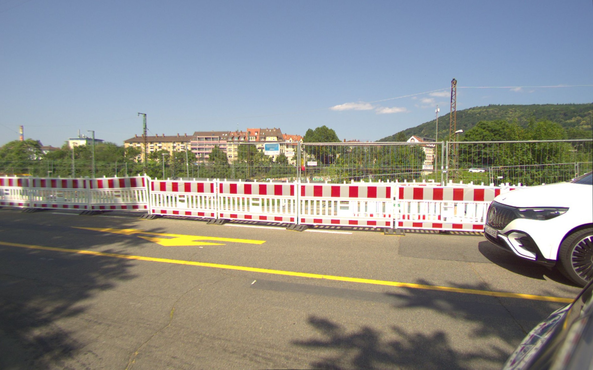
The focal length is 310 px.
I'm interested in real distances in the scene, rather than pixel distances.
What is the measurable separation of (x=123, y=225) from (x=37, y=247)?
185 cm

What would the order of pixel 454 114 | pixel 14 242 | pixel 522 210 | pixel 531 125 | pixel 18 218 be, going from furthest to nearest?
pixel 454 114 > pixel 531 125 > pixel 18 218 > pixel 14 242 > pixel 522 210

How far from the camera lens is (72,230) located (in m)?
7.01

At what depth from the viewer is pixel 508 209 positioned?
4476mm

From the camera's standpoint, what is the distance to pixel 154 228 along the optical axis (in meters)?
7.28

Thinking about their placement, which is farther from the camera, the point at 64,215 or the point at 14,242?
the point at 64,215

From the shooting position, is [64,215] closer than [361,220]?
No

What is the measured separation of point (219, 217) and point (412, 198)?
4819mm

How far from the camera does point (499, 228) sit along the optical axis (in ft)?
15.2

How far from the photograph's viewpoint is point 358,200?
7.19 metres

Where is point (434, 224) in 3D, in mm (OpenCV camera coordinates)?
(3015, 894, 6526)

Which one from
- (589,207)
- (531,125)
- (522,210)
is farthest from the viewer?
(531,125)

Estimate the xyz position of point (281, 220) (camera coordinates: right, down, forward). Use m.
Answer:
(-0.26, 0.89, 7.29)

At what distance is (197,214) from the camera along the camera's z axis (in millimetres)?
8010

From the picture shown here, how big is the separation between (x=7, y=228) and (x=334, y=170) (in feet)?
76.8

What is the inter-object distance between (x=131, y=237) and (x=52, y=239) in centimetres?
155

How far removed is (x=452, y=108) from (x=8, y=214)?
33.6m

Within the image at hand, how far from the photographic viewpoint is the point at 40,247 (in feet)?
18.8

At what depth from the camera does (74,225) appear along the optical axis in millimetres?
7617

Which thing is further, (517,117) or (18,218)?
(517,117)

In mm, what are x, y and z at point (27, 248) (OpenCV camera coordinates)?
(-4848, 1184, 5612)

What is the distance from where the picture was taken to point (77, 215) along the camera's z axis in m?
8.90

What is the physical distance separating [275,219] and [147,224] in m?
3.29
